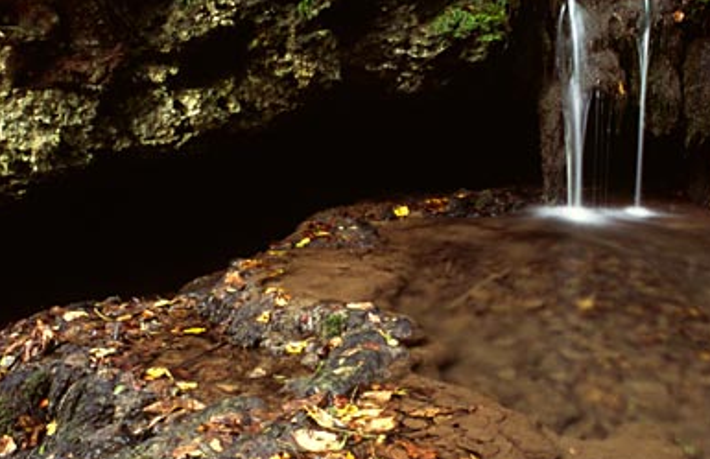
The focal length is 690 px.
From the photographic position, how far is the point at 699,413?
320cm

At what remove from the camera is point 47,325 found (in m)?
4.89

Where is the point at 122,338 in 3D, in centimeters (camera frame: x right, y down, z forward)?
(-134, 62, 435)

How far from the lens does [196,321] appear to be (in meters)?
4.67

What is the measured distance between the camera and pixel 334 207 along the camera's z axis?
7.09m

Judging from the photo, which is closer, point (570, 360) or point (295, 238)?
point (570, 360)

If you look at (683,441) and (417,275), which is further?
(417,275)

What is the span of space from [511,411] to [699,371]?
1.16m

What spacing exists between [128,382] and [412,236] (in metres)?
2.82

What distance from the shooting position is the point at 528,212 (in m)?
6.75

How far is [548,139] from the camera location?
6901 mm

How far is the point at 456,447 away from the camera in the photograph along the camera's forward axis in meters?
2.88

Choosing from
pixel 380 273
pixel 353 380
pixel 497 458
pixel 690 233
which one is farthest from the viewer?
pixel 690 233

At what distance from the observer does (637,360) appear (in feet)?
12.2

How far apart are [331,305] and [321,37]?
8.48 feet

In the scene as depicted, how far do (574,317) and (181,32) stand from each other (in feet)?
12.1

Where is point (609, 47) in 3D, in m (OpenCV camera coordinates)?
(2.60, -1.86, 6.64)

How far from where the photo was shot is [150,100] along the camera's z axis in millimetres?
5617

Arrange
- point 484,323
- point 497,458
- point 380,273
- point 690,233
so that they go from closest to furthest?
point 497,458, point 484,323, point 380,273, point 690,233

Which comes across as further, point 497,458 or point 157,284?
point 157,284

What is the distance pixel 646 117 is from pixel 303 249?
380 cm

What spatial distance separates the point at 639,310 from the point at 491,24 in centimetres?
313

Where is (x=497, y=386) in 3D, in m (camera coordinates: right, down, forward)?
(0.73, 0.79, 3.51)
